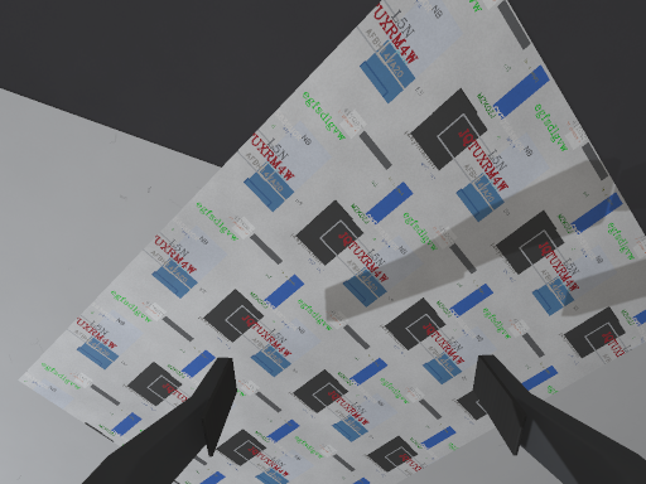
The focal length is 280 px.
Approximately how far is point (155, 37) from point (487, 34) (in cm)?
12.7

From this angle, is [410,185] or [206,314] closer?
[410,185]

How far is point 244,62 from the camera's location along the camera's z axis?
0.366 ft

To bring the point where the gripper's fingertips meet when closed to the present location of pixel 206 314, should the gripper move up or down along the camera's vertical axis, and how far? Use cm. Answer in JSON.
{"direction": "up", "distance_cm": 2.0}

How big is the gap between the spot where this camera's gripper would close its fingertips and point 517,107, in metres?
0.131

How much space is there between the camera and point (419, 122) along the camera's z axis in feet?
0.384

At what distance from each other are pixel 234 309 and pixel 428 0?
15.5 cm

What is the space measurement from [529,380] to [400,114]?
16.0cm

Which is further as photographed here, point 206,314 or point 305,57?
point 206,314

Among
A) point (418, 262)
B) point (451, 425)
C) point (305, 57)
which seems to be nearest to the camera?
point (305, 57)

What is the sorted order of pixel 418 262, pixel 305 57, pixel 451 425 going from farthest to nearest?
pixel 451 425 > pixel 418 262 > pixel 305 57

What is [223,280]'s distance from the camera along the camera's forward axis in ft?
0.460

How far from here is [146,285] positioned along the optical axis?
0.464 ft

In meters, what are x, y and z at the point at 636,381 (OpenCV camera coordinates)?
(0.175, 0.078, 0.158)

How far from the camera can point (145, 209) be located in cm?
13.0

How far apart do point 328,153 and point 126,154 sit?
0.087 meters

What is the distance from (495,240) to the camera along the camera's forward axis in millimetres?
133

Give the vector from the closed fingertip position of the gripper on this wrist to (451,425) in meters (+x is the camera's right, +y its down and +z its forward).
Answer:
(0.063, 0.052, 0.044)

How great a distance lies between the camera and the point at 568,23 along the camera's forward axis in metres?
0.107

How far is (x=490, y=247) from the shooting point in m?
0.134

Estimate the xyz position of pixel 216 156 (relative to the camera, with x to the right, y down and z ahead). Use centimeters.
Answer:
(-4.6, -3.7, 12.3)

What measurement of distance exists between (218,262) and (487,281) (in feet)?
0.433

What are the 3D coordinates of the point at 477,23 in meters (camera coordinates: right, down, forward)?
(0.058, -0.082, 0.106)

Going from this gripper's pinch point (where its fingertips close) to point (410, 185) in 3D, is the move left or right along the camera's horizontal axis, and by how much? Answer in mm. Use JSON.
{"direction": "right", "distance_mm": 25}

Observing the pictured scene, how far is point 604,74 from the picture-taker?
0.367ft

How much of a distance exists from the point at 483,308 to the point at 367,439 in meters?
0.106

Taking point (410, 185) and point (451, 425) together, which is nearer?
point (410, 185)
